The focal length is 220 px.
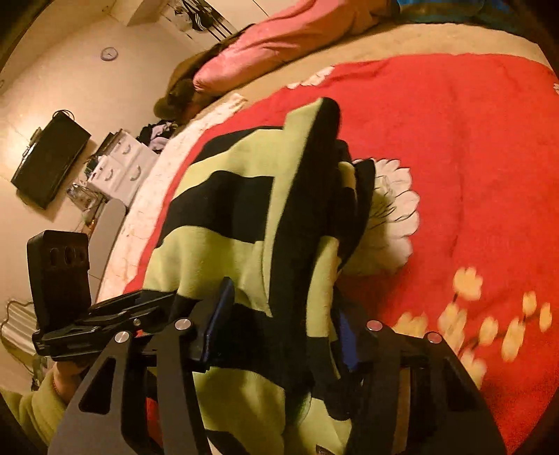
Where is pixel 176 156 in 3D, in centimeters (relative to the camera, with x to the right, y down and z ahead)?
(-36.1, -26.4, 67.4)

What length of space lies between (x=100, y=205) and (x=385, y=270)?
179.8cm

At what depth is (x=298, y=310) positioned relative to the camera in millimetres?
90

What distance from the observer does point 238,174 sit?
13.4 centimetres

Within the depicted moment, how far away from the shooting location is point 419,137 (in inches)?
6.18

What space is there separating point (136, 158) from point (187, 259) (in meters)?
1.83

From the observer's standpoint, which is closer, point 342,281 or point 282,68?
point 342,281

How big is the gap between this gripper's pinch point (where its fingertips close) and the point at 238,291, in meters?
0.03

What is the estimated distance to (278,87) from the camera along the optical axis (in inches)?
17.73

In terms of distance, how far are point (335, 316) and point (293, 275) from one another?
0.082 feet

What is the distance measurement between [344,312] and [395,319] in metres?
0.07

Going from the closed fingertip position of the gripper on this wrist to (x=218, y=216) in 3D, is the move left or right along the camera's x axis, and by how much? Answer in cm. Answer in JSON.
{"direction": "left", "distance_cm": 3.7}

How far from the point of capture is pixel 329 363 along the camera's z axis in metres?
0.07

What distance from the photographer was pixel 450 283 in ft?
0.33

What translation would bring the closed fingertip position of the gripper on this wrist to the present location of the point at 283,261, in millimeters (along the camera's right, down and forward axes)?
(2, -23, -38)

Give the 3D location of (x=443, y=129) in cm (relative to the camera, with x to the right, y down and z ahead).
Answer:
(15.9, -9.6, 14.2)

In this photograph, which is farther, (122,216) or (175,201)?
(122,216)

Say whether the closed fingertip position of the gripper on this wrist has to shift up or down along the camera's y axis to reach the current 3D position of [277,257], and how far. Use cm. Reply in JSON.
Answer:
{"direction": "up", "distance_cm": 2.5}

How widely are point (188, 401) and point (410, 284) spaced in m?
0.14

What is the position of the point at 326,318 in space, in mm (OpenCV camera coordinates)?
(20, 35, 79)

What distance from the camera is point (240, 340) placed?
98 millimetres

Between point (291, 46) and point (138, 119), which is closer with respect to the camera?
point (291, 46)

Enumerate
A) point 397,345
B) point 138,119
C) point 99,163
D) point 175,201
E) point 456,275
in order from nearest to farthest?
point 397,345
point 456,275
point 175,201
point 99,163
point 138,119

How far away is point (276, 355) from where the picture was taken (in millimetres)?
92

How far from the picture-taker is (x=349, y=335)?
69 millimetres

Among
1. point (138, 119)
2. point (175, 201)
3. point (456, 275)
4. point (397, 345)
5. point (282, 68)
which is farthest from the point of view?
point (138, 119)

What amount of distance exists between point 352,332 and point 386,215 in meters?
0.11
